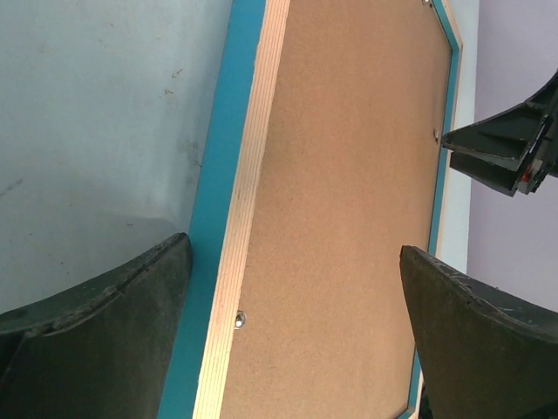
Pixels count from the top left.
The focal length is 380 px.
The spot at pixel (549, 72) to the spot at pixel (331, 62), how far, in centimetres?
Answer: approx. 56.0 centimetres
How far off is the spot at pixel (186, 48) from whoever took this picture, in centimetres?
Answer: approx. 14.6 centimetres
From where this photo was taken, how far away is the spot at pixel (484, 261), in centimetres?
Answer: approx. 68.8 centimetres
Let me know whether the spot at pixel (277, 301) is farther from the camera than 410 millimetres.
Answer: no
